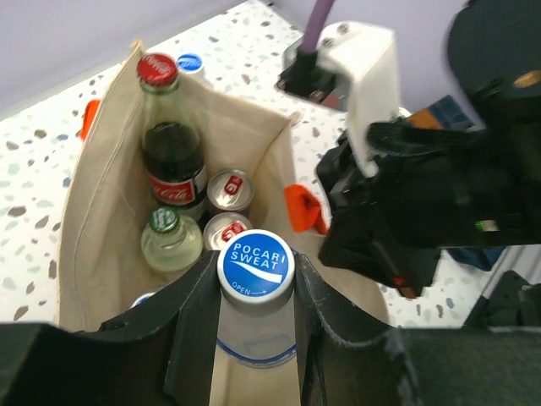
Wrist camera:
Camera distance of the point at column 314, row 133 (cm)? 58.7 centimeters.
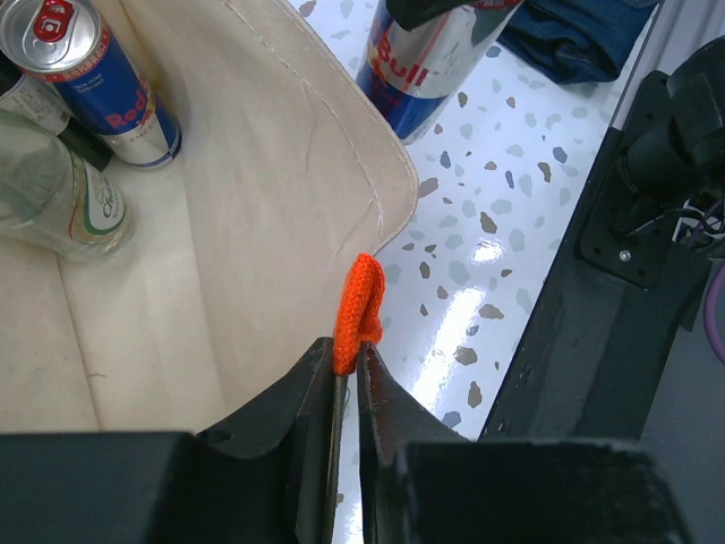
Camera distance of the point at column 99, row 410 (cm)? 31.5 centimeters.
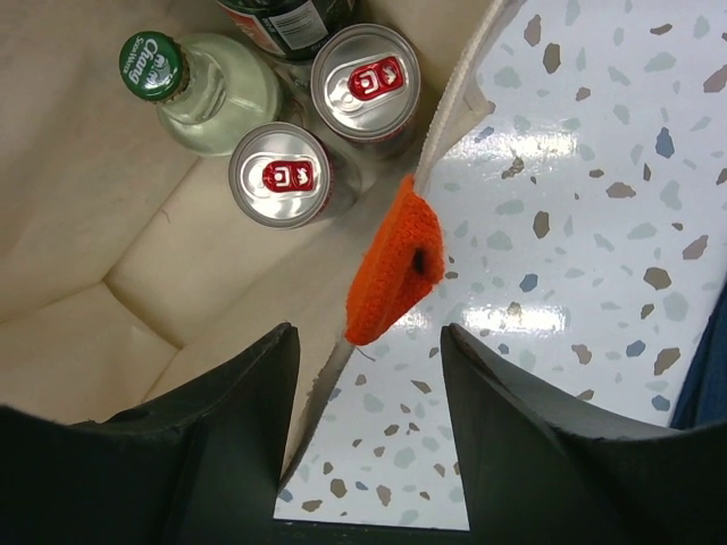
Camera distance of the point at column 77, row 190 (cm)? 26.8 centimeters.
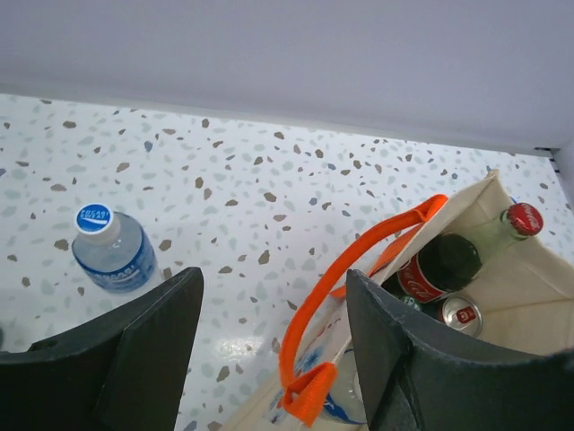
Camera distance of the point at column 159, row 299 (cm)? 10.5 centimeters.
